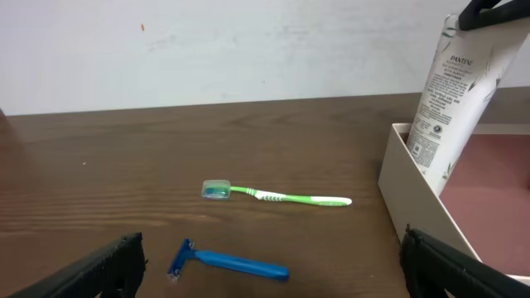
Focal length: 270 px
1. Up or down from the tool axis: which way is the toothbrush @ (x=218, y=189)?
Down
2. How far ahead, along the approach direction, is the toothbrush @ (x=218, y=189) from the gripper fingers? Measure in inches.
Roughly 8.5 in
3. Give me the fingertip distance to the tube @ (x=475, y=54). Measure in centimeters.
Roughly 23.7 cm
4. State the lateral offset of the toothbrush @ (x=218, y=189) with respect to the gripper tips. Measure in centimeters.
Left by 6.2 cm
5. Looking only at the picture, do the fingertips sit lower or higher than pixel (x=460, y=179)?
Lower
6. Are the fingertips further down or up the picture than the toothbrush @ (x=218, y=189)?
Down
